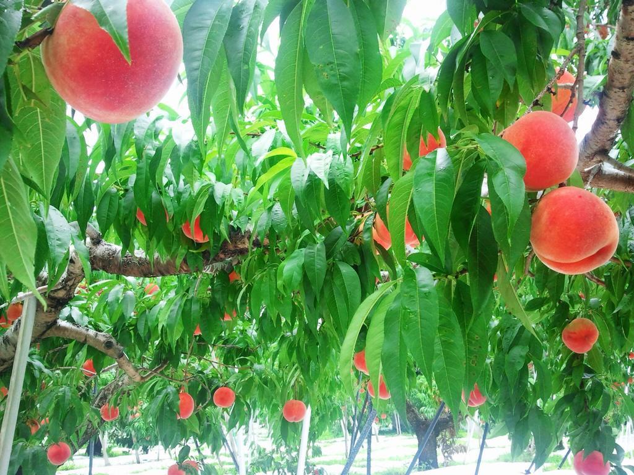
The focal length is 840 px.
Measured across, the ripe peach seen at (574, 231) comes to 0.08m.
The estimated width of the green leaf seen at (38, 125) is 0.04m.
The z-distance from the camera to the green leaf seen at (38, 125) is 0.61m.
